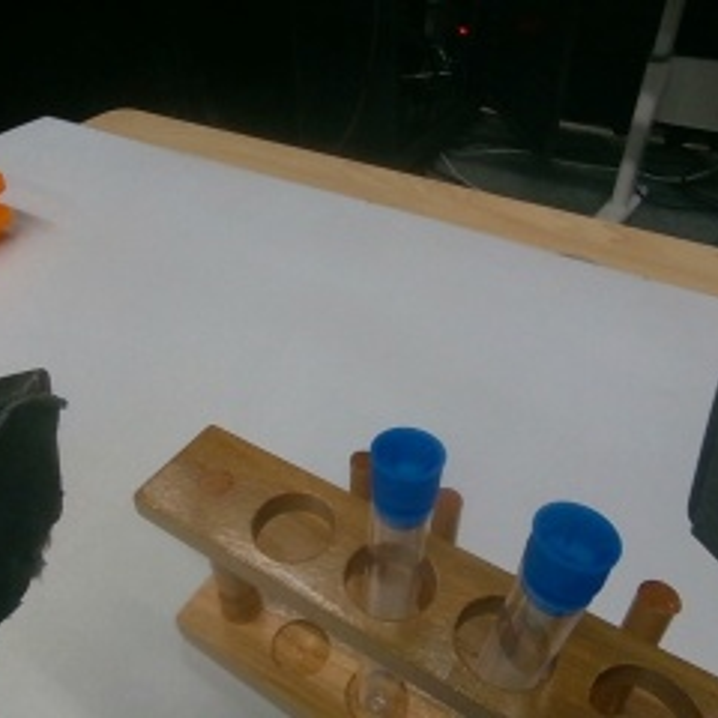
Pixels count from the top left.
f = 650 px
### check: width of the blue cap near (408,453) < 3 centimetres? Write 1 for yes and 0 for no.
1

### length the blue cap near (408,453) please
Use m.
About 0.02 metres.

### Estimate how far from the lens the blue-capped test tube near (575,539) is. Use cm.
About 12 centimetres.

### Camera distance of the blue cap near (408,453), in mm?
About 143 millimetres.

